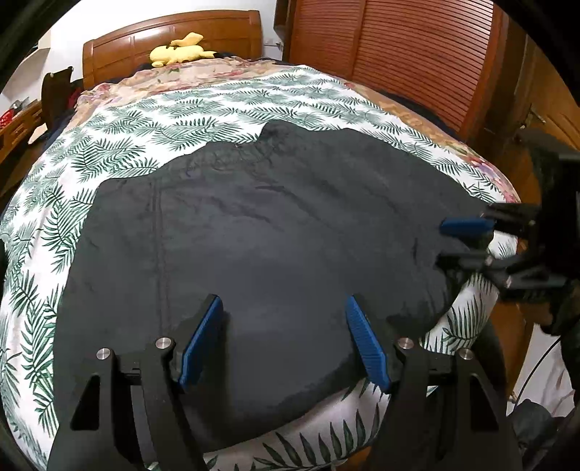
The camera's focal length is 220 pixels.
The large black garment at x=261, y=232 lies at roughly 19.7 centimeters from the camera.
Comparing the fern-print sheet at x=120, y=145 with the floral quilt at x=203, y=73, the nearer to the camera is the fern-print sheet.
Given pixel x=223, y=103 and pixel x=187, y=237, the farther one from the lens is pixel x=223, y=103.
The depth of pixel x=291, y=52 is 115.1 centimeters.
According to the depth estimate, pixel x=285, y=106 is 51.7 centimeters from the camera.
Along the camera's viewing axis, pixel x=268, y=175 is 25.6 centimeters out.
